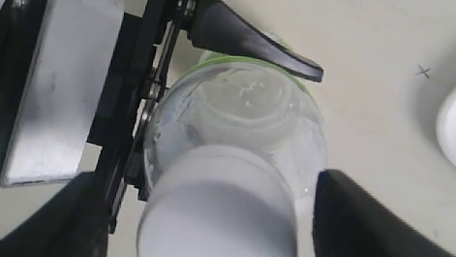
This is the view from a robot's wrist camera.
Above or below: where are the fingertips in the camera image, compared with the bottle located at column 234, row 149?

below

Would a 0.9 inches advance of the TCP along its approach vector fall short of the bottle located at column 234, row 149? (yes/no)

no

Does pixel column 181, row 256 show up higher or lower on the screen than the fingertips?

lower

